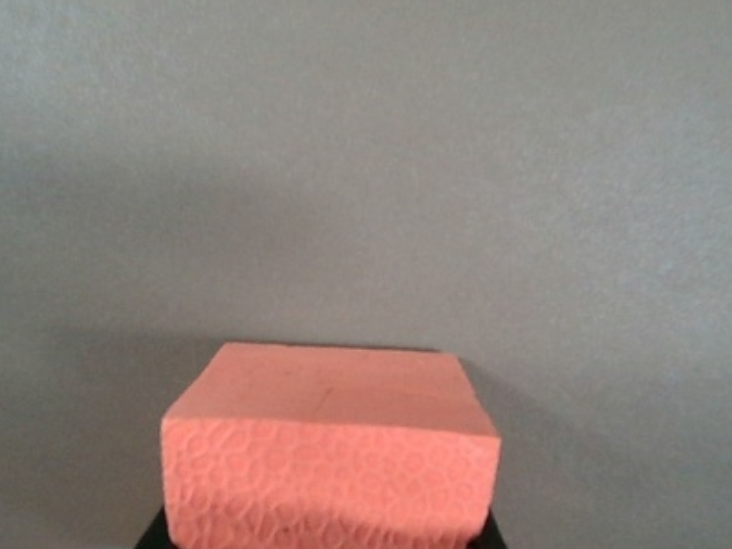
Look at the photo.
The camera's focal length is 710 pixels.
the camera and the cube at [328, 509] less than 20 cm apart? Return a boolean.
true
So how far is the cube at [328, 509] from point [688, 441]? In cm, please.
about 11.4 cm
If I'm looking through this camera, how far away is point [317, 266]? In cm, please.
about 18.6 cm
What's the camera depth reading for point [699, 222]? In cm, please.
about 18.5 cm
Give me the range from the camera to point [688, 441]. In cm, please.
about 19.0 cm
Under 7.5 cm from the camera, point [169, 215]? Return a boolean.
false
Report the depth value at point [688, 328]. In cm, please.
about 18.7 cm
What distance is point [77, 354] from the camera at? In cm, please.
about 18.9 cm
